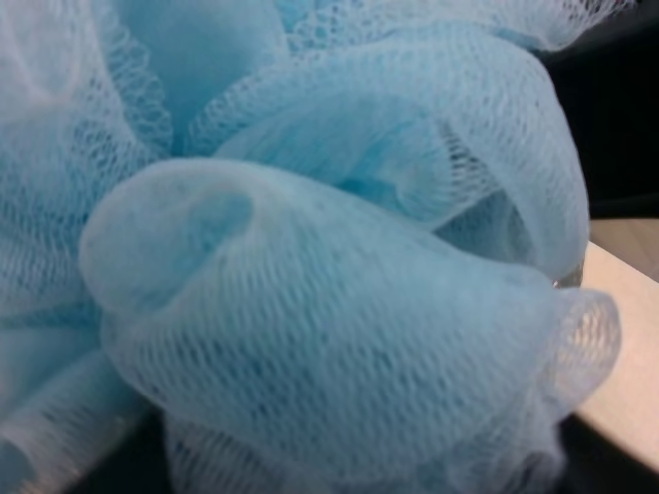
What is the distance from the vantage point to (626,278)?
27.71 inches

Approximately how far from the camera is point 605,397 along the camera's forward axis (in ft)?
1.869
